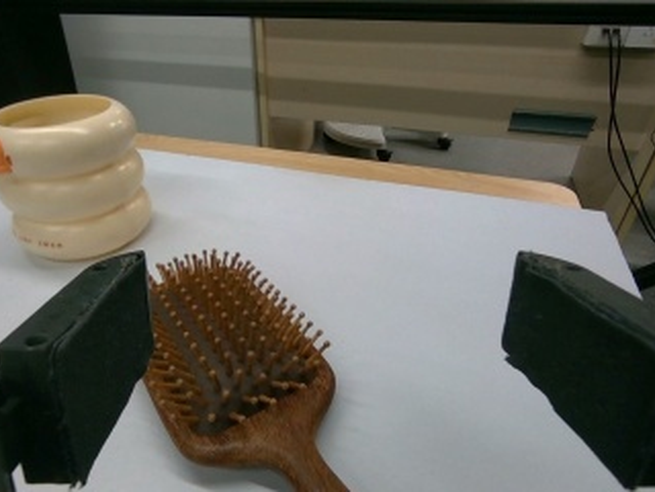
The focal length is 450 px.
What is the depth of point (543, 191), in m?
0.442
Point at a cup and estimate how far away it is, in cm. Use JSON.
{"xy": [58, 148], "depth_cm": 28.0}
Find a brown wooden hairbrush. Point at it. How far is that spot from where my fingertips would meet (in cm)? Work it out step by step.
Where the fingertips would meet: pixel (322, 271), depth ≈ 11.2 cm
Brown wooden hairbrush: pixel (238, 378), depth ≈ 19.6 cm
Ahead = object depth - fingertip depth = 19.6 - 11.2 = 8.4 cm
Right of the fingertips ≈ -3.1 cm
Down from the fingertips ≈ 5.2 cm
Straight-line distance = √(ahead² + right² + down²) = √(8.4² + (-3.1)² + 5.2²) = 10.4 cm
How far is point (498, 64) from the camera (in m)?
1.236
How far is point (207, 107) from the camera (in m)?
1.611
